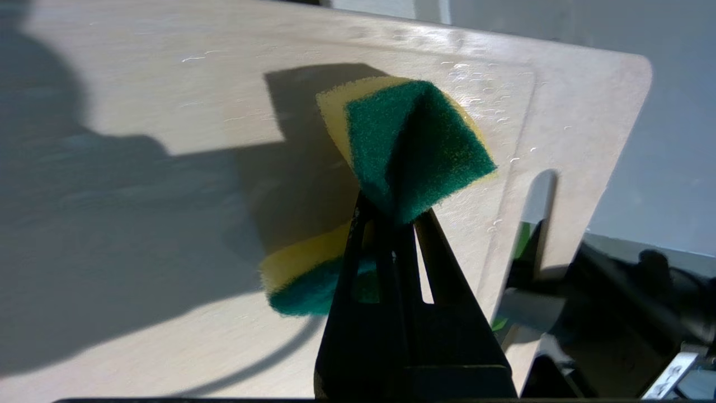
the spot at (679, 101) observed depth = 39.8 centimeters
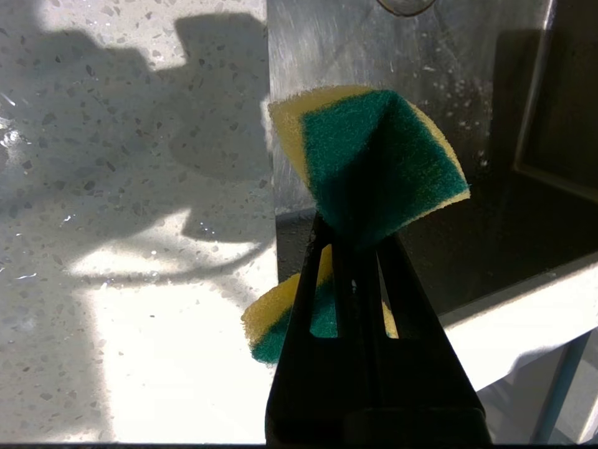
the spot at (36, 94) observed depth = 14.0 centimeters
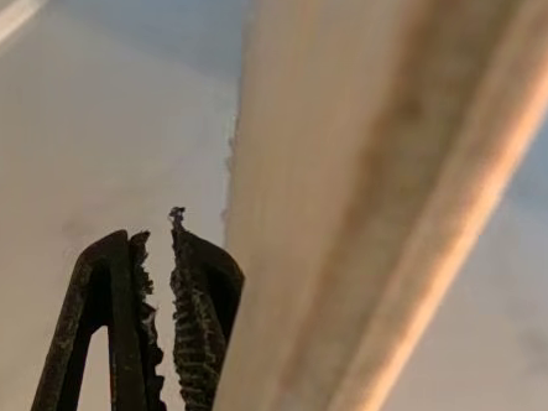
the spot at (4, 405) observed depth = 30.2 centimeters
